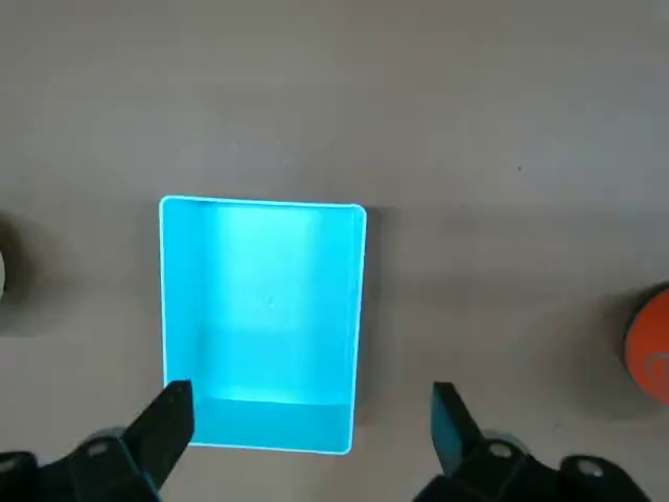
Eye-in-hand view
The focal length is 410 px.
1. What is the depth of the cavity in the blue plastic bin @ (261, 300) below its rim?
About 96 millimetres.
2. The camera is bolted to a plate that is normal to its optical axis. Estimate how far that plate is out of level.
About 9 degrees.
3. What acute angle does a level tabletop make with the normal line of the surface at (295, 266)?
About 90 degrees.
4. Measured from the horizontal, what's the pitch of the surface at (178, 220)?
About 85 degrees.
